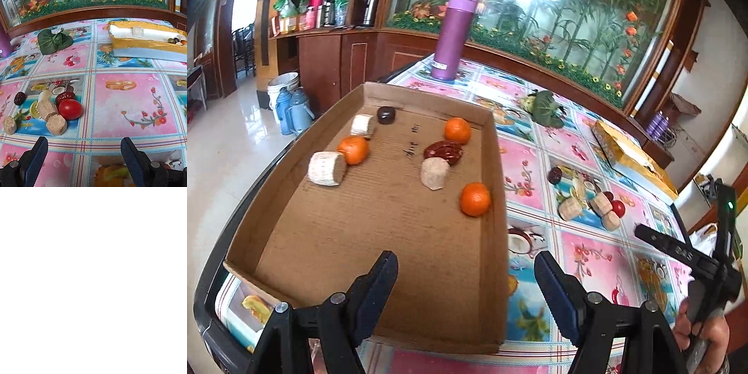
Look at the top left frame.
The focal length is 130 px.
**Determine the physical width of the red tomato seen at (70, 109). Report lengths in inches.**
About 1.3in across.

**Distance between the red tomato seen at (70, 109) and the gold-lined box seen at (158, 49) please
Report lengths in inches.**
Close to 8.9in.

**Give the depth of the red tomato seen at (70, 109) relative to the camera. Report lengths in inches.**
I'd estimate 6.7in.

